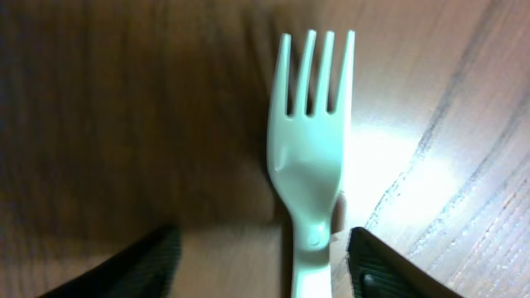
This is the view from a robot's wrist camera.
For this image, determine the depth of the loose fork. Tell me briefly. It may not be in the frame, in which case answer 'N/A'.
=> Approximately 8.4 cm.
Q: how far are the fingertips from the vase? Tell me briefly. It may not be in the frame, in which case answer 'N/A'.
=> N/A
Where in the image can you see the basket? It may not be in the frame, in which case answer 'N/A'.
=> N/A
